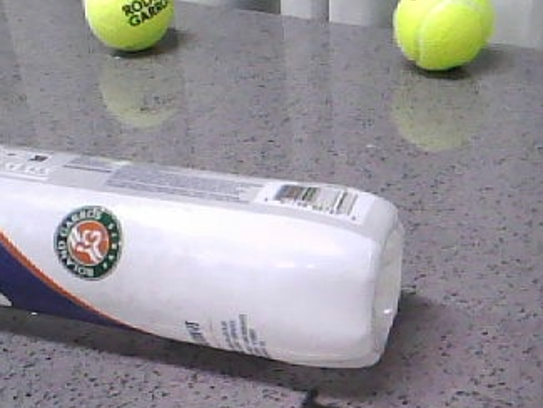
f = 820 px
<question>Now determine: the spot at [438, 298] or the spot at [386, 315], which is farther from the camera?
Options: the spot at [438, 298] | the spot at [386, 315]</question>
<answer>the spot at [438, 298]</answer>
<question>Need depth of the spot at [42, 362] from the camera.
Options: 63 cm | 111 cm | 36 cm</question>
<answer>36 cm</answer>
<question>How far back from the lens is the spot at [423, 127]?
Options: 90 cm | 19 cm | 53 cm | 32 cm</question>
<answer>53 cm</answer>
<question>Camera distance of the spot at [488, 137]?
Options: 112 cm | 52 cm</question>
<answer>52 cm</answer>
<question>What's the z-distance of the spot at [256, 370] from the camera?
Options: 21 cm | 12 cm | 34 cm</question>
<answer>34 cm</answer>
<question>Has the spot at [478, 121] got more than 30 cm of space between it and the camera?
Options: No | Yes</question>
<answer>Yes</answer>
